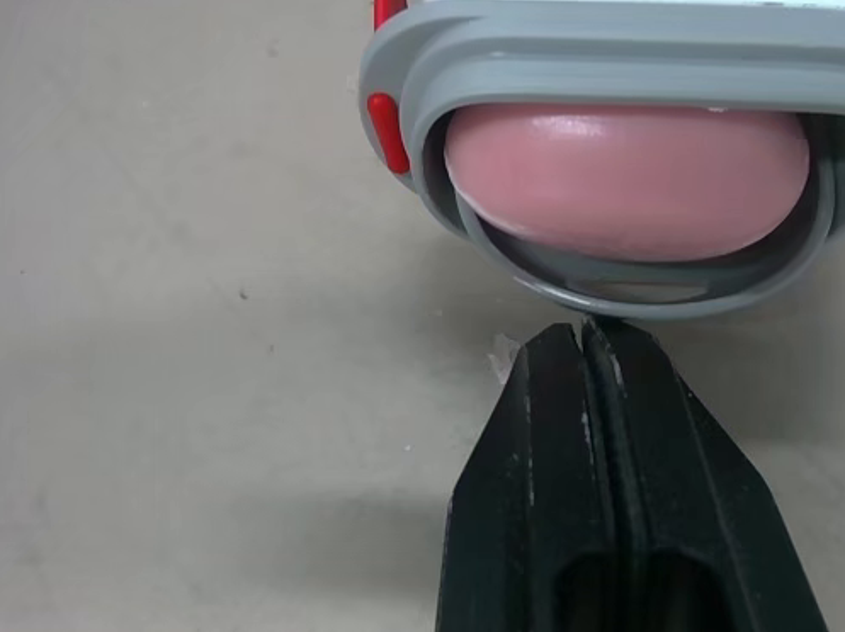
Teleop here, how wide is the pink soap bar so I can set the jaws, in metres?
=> 0.017 m
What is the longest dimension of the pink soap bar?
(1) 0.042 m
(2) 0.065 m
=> (1)
